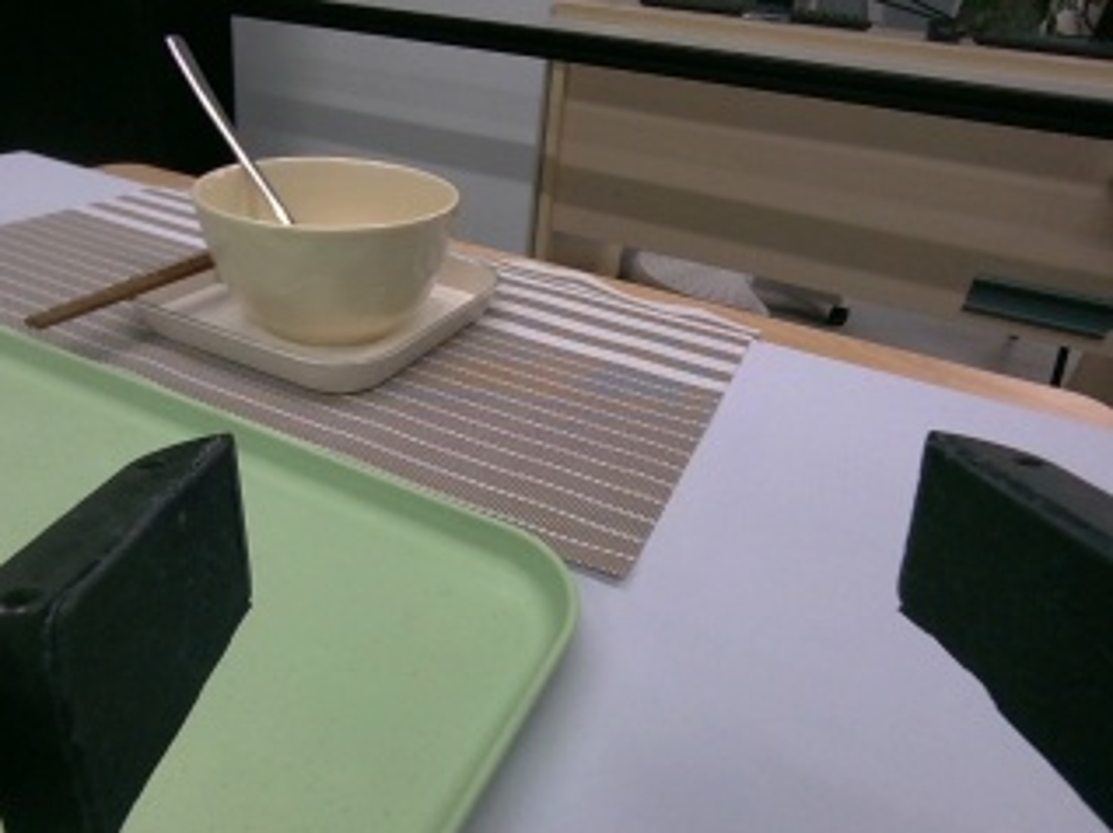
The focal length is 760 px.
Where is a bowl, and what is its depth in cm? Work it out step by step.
Pixel: (327, 274)
Edge pixels: (211, 250), (442, 250)
Size in the image = 442 − 211 = 231 px
True size ≈ 10.0 cm
Depth = focal length × true size ÷ size in the image = 760 × 10.0 ÷ 231 = 32.9 cm
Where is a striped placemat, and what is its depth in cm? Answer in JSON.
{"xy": [544, 418], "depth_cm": 32.6}
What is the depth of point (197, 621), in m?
0.082
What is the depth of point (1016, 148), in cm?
116.2
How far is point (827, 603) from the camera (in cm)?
24.1
